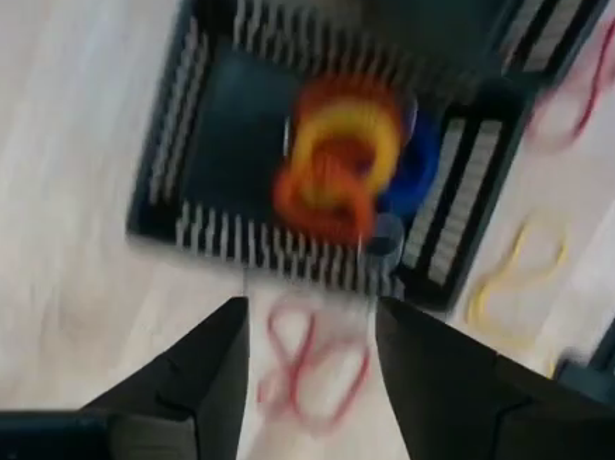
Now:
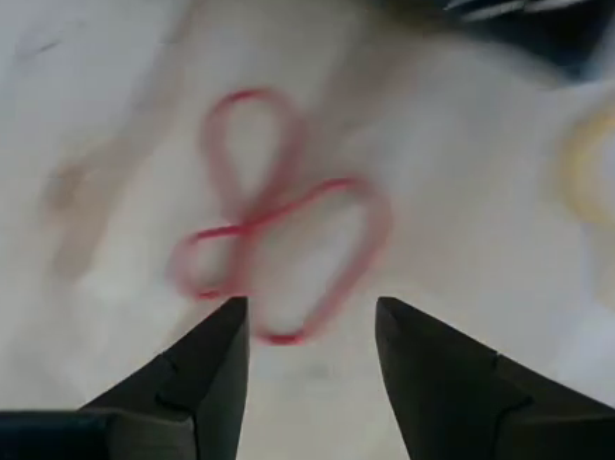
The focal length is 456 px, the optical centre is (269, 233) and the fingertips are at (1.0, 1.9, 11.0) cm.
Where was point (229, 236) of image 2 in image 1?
[283, 376]
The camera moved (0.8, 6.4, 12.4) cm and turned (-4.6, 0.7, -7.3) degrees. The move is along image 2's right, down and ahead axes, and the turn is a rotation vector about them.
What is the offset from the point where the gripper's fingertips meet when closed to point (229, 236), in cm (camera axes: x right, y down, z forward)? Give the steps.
In image 1: (283, 376)
Lens distortion: small
With the camera's turn undone = (283, 376) rotated by (4.6, -0.7, 7.3) degrees = (262, 337)
Parallax in y = 337 - 236 = 101 px
Pixels from centre = 337 - 233 = 104 px
Depth = (focal length * move down - pixels from centre * move ahead) / parallax = (456 * 6.4 - 104 * 12.4) / 101 = (2918.4 - 1289.6) / 101 = 1628.8 / 101 = 16.1 cm
Right of the camera = (x - centre x) * depth / focal length = (229 - 269) * 16.1 / 456 = -1.4 cm
Down from the camera = (y - centre y) * depth / focal length = (236 - 233) * 16.1 / 456 = 0.1 cm
From the fingertips = (right, down, depth) - fingertips = (-1.4, 0.1, 16.1) - (1.0, 1.9, 11.0) = (-2.4, -1.8, 5.1) cm
Between the fingers? no
